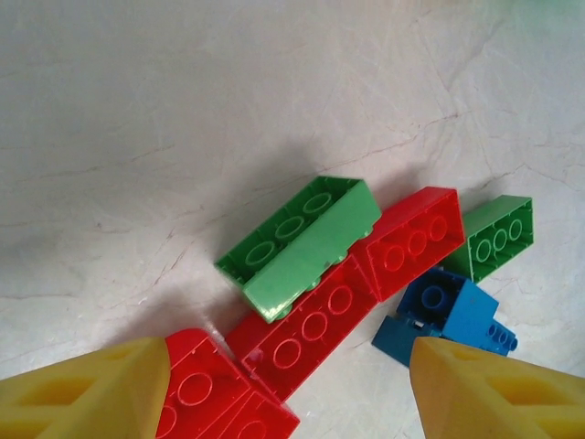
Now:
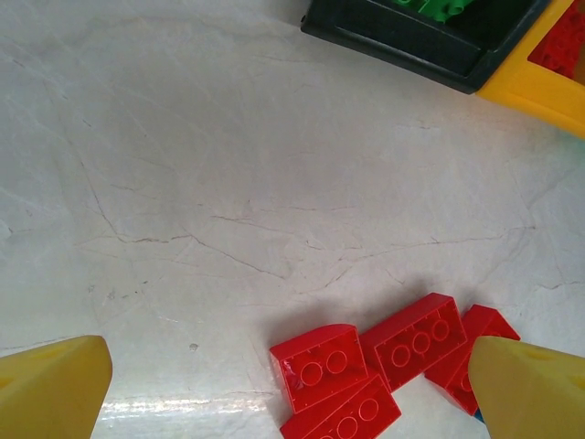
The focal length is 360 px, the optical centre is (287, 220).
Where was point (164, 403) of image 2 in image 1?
out of view
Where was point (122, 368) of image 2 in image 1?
out of view
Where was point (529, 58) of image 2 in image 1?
out of view
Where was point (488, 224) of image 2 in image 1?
[396, 124]
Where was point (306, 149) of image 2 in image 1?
[41, 56]
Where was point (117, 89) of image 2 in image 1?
out of view
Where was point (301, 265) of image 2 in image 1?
[99, 266]
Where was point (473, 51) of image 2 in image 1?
out of view
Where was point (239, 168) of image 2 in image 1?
out of view
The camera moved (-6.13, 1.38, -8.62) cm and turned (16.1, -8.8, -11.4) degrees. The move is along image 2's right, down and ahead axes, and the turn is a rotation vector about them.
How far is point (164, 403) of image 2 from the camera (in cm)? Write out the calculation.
Match in image 1: out of view, so can't triangulate
Estimated depth ≈ 18.8 cm
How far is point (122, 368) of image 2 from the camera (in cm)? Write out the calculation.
Match in image 1: out of view, so can't triangulate
Estimated depth ≈ 18.2 cm
